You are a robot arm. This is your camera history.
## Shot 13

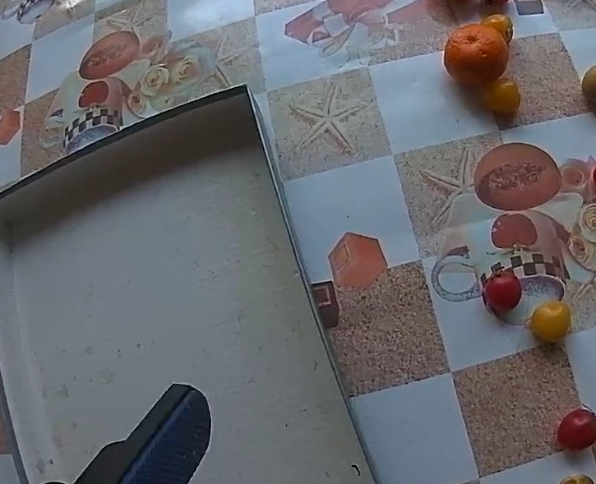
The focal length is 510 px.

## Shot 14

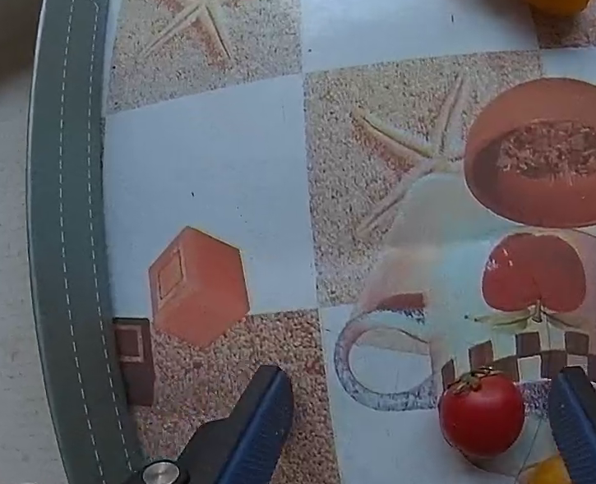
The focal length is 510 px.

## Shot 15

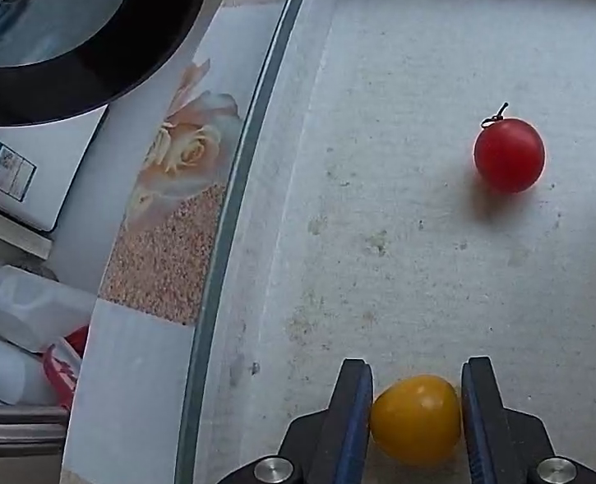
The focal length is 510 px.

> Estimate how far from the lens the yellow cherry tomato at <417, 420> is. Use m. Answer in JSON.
{"result_m": 0.105}
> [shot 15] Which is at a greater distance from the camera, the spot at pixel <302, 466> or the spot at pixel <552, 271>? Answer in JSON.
{"result": "spot at pixel <552, 271>"}
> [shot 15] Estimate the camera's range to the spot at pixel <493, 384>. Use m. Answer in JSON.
{"result_m": 0.098}
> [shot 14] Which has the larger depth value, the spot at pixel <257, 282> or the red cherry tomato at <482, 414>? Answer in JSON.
{"result": "spot at pixel <257, 282>"}
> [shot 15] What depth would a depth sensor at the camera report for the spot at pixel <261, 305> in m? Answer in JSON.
{"result_m": 0.144}
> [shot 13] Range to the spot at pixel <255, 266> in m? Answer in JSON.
{"result_m": 0.283}
